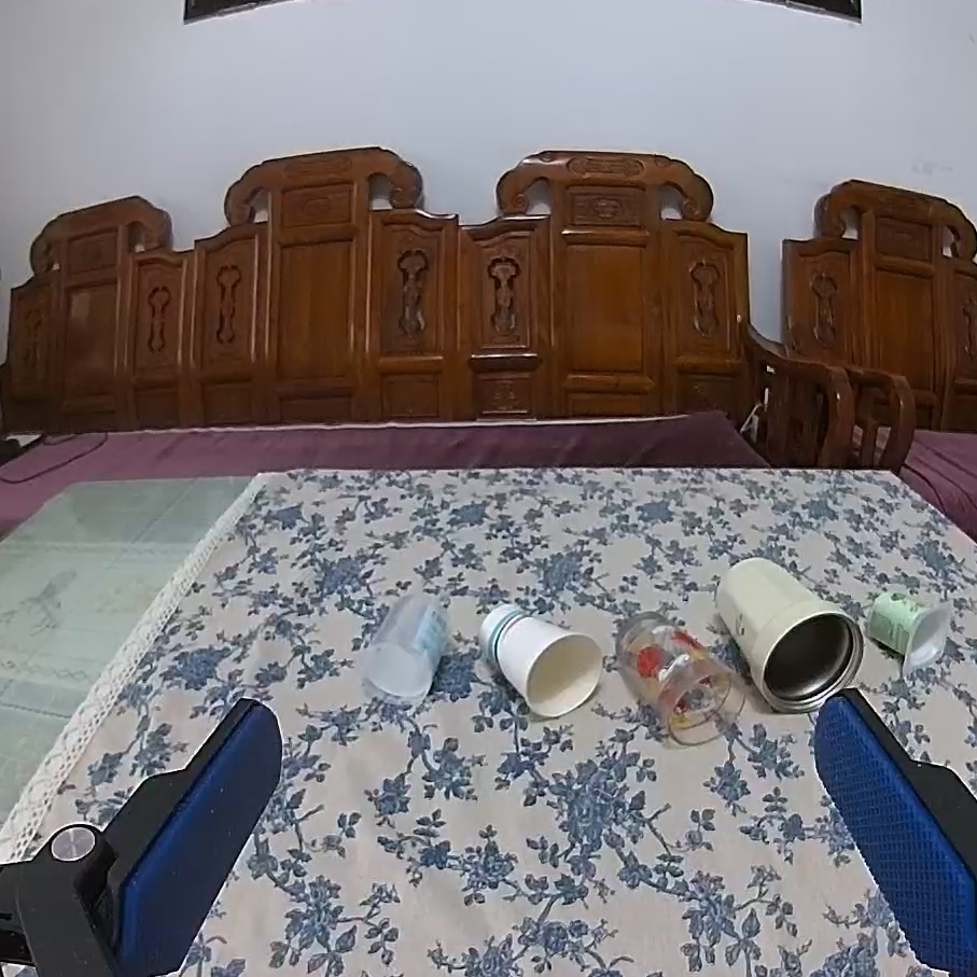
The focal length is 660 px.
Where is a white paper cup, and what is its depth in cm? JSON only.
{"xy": [548, 664], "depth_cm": 47.9}
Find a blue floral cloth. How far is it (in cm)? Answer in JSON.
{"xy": [488, 926], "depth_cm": 32.2}
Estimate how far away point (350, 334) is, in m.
1.517
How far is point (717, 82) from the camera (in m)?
1.372
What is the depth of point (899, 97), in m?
1.357
